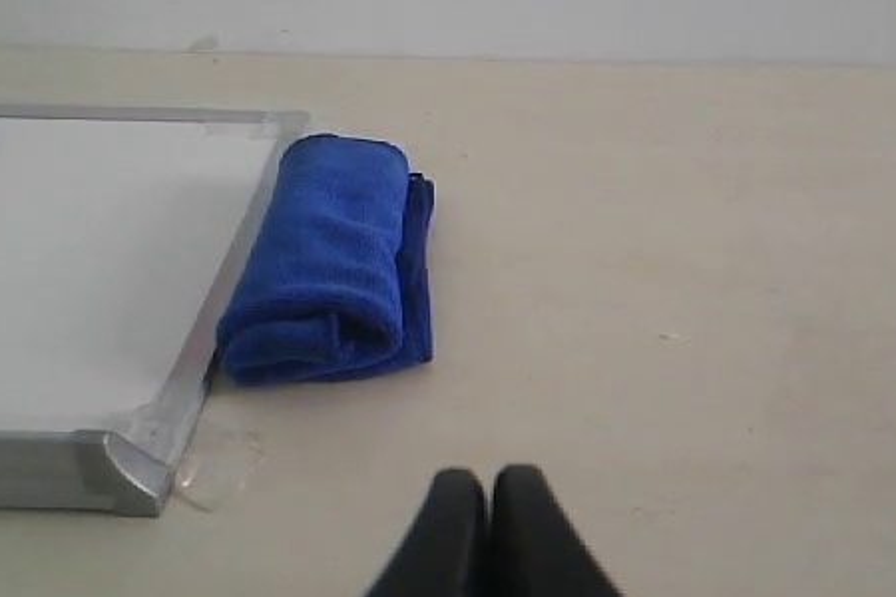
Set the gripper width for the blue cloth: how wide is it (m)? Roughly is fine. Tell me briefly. Around 0.08m, I'd say.
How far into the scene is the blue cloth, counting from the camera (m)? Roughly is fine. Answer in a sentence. It's 0.41m away.
